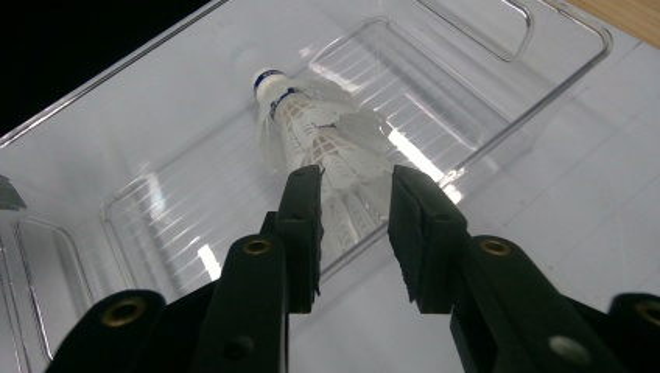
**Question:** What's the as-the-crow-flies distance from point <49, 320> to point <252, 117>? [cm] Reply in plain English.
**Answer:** The straight-line distance between point <49, 320> and point <252, 117> is 18.8 cm.

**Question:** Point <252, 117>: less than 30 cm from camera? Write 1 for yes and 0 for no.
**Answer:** 1

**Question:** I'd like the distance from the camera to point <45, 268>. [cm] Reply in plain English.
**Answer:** Judging by eye, point <45, 268> is 23.2 cm from the camera.

